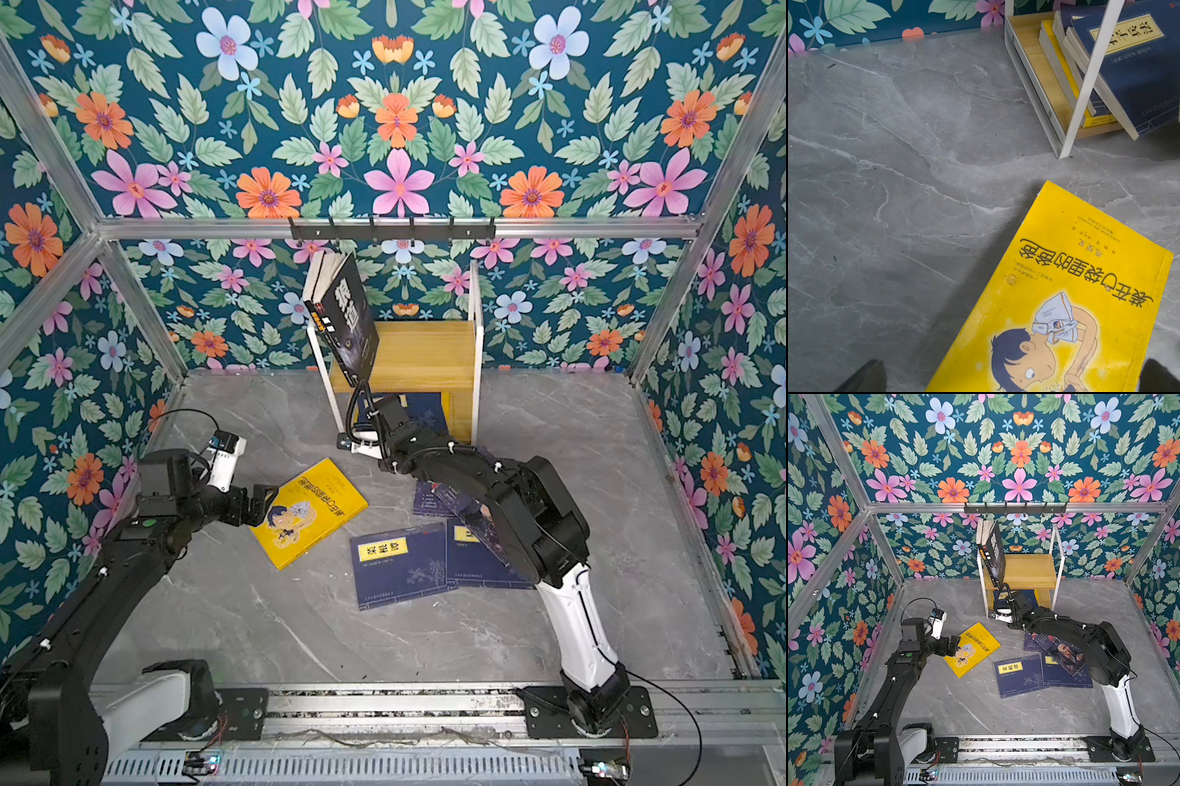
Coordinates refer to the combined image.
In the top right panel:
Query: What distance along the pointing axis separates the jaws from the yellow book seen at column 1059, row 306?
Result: Estimated 4.3 in.
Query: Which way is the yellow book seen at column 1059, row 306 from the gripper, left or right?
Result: Right, I think.
